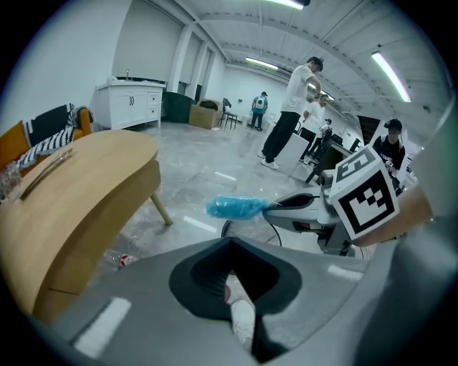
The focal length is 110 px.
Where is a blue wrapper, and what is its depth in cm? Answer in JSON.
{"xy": [226, 207], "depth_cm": 18.1}
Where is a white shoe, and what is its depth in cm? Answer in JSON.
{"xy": [273, 166], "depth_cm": 154.5}
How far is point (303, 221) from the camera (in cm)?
13.1
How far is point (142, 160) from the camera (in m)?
0.23
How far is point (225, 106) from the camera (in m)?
2.73
